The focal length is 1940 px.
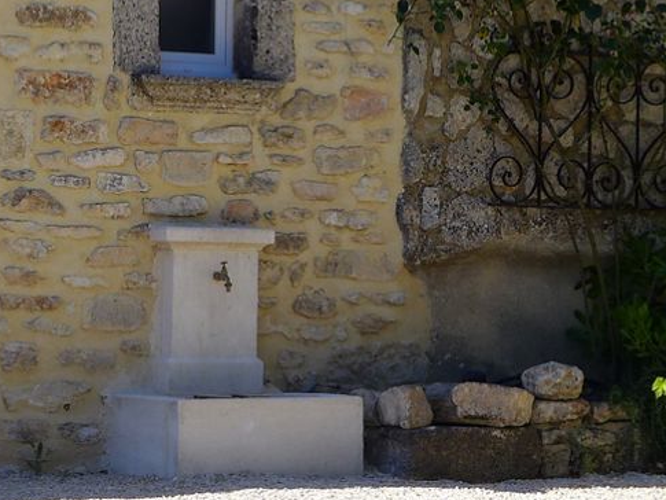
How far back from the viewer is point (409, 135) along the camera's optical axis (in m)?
7.47

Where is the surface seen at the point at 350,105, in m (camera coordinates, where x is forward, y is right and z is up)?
(7.37, 0.07, 0.55)

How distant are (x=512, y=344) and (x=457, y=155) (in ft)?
2.62

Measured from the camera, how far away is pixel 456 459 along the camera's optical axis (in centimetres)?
682

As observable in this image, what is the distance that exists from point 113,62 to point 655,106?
233 centimetres

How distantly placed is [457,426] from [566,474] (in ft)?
1.52

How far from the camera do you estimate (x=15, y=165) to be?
6804 millimetres

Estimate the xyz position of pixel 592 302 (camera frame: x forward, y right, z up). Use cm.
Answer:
(776, 104, -21)

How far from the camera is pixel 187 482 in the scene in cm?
647

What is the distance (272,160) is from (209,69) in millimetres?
442

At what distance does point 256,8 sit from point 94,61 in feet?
2.21

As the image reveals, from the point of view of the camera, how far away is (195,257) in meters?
6.97

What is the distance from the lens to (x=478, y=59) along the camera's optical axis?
7.60 metres

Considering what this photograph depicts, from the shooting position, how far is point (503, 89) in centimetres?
762

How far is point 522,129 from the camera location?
301 inches

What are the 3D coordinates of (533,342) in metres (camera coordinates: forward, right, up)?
(7.77, 0.80, -0.37)

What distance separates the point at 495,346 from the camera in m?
7.70

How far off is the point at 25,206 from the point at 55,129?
0.30 metres
